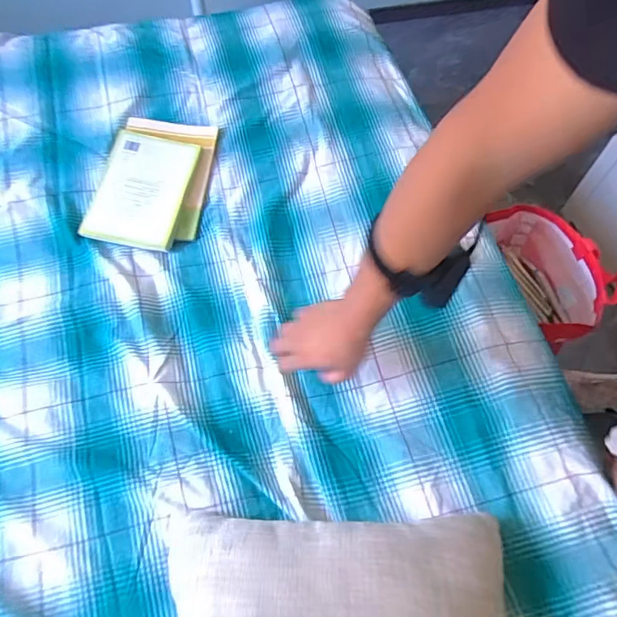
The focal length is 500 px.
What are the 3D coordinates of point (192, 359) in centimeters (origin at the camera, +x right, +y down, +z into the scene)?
(-16.0, 7.0, 69.4)

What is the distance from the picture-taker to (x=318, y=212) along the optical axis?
79.2cm

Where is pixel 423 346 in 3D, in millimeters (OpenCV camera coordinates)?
(156, 51, 684)

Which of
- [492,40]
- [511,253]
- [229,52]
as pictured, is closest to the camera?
[229,52]

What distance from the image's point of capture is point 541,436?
0.610m

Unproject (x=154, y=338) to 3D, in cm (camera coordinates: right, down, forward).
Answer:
(-21.5, 4.1, 70.3)

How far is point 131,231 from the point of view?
30.50 inches

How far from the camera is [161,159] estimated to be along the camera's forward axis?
80.9cm

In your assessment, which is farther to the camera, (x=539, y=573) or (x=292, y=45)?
(x=292, y=45)

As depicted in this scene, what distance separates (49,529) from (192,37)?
0.803 meters

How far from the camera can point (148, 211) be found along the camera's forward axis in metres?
0.784

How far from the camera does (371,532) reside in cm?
52.4

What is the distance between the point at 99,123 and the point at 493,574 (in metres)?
0.855

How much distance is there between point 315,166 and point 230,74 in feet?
0.727

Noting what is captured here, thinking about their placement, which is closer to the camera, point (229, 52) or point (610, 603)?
point (610, 603)

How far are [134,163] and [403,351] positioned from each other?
512 millimetres

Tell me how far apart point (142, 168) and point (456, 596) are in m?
0.716

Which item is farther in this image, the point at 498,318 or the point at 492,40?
the point at 492,40

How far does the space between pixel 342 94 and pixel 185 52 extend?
28.9 centimetres

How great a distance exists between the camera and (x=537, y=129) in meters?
0.307

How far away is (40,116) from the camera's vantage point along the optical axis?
83.7 cm

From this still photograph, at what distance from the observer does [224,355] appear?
0.699 metres

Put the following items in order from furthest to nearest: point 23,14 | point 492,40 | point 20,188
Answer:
point 492,40, point 23,14, point 20,188
